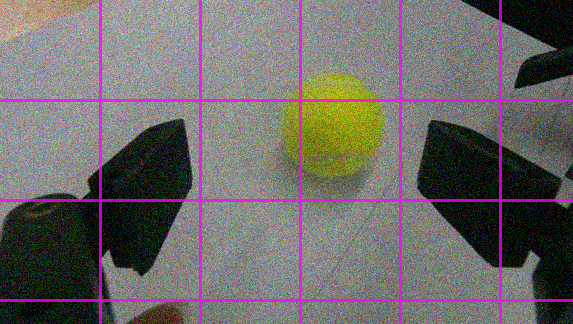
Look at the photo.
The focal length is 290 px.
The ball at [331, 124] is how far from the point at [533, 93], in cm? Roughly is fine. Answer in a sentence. The real-world distance between the point at [533, 93] and the ball at [331, 124] is approximately 26 cm.
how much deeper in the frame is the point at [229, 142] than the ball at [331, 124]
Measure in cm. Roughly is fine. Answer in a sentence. Along the depth axis, the point at [229, 142] lies beyond the ball at [331, 124] by 5 cm.
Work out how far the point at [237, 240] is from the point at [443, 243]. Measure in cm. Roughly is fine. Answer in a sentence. Measured point to point, the point at [237, 240] and the point at [443, 243] are 14 cm apart.
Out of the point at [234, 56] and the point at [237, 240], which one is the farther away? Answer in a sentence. Depth comparison of the point at [234, 56] and the point at [237, 240]: the farther is the point at [234, 56].
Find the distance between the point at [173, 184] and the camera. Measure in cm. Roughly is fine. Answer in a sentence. The distance from the camera to the point at [173, 184] comes out to 9 cm.
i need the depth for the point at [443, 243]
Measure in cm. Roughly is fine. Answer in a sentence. Along the camera's viewing axis, the point at [443, 243] is 20 cm out.
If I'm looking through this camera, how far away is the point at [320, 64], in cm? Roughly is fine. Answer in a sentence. From the viewpoint of this photo, the point at [320, 64] is 27 cm away.
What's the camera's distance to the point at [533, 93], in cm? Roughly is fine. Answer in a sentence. The point at [533, 93] has a depth from the camera of 29 cm.
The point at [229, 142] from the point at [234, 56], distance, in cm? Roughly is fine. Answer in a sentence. Going straight from the point at [229, 142] to the point at [234, 56] covers 9 cm.
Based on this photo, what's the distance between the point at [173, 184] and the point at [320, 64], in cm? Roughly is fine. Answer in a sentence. Going straight from the point at [173, 184] to the point at [320, 64] covers 21 cm.
